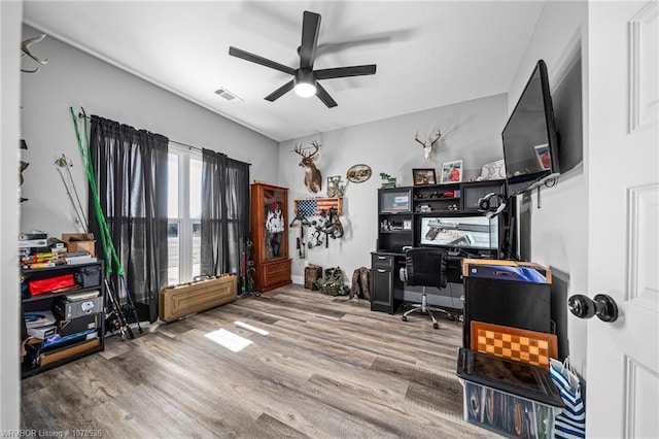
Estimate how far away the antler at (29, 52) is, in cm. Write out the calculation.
Opposite edges: (42, 33), (42, 64)
Actual size ≈ 21.0 cm
Size in the image = 64 − 33 = 31 px
Focal length ≈ 230 px
Distance = focal length × actual size / size in the image = 230 × 21.0 / 31 = 155.8 cm
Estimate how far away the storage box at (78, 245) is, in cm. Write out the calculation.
Opposite edges: (61, 240), (95, 240)
Actual size ≈ 31.6 cm
Size in the image = 95 − 61 = 34 px
Distance = focal length × actual size / size in the image = 230 × 31.6 / 34 = 213.8 cm
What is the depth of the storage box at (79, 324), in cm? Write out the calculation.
Opposite edges: (57, 329), (101, 320)
Actual size ≈ 38.9 cm
Size in the image = √((101 − 57)² + (329 − 320)²) = 45 px
Distance = focal length × actual size / size in the image = 230 × 38.9 / 45 = 198.8 cm
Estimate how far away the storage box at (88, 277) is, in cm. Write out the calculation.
Opposite edges: (75, 275), (101, 275)
Actual size ≈ 23.7 cm
Size in the image = 101 − 75 = 26 px
Distance = focal length × actual size / size in the image = 230 × 23.7 / 26 = 209.7 cm
